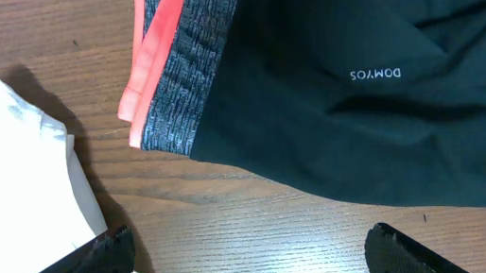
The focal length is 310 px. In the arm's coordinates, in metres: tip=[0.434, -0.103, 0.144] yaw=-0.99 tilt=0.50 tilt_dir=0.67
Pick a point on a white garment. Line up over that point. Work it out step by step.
White garment: at (25, 216)
Where the gripper would land: (257, 180)
Offset right in the picture ≈ -0.165 m
Offset up in the picture ≈ -0.025 m
Picture right, in the arm's axes = (cos(yaw), sin(yaw)) = (cos(-0.99), sin(-0.99)) = (0.549, -0.836)
Picture up, in the arm's axes = (-sin(yaw), cos(yaw)) = (0.836, 0.549)
Move = offset right × picture right + offset up × picture up = -0.165 × (0.549, -0.836) + (-0.025) × (0.836, 0.549) = (-0.111, 0.124) m
Goal = tip + move = (0.434, -0.103) + (-0.111, 0.124) = (0.323, 0.021) m
Distance to move = √((-0.111)² + 0.124²) = 0.166 m
Lined up already (within 0.02 m)? 0.166 ≥ 0.02, so no
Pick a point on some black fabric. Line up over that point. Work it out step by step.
Black fabric: at (379, 102)
Where the gripper would land: (257, 180)
Offset right in the picture ≈ 0.094 m
Offset up in the picture ≈ 0.064 m
Picture right, in the arm's axes = (cos(yaw), sin(yaw)) = (cos(-0.99), sin(-0.99)) = (0.549, -0.836)
Picture up, in the arm's axes = (-sin(yaw), cos(yaw)) = (0.836, 0.549)
Move = offset right × picture right + offset up × picture up = 0.094 × (0.549, -0.836) + 0.064 × (0.836, 0.549) = (0.105, -0.043) m
Goal = tip + move = (0.434, -0.103) + (0.105, -0.043) = (0.539, -0.146) m
Distance to move = √(0.105² + (-0.043)²) = 0.113 m
Lined up already (within 0.02 m)? 0.113 ≥ 0.02, so no
